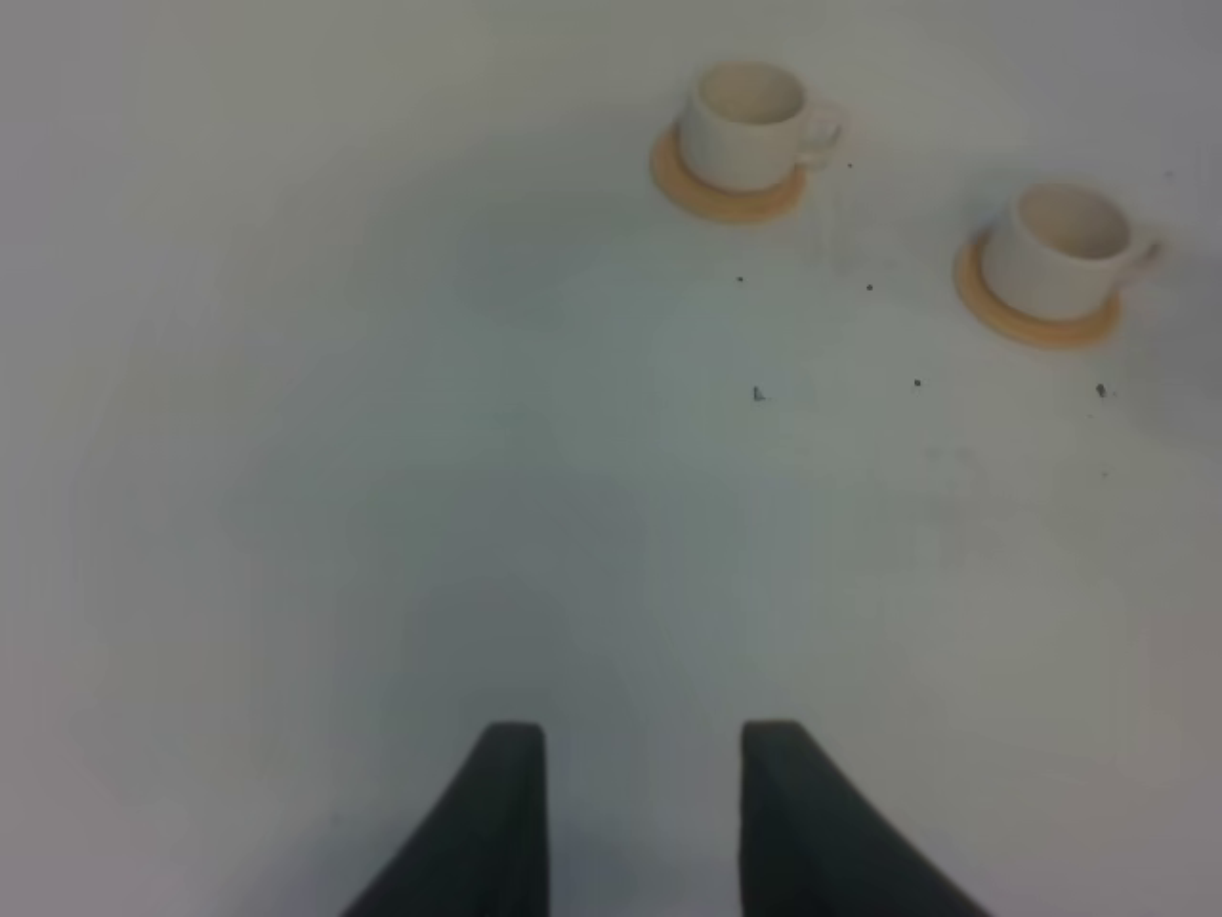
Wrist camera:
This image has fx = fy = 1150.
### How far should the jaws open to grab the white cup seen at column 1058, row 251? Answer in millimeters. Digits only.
52

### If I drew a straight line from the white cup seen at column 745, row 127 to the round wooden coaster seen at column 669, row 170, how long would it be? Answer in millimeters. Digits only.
48

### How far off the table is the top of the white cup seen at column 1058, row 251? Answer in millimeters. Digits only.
36

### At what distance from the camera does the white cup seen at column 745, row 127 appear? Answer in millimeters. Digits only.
484

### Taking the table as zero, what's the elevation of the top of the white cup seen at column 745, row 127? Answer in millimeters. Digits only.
35

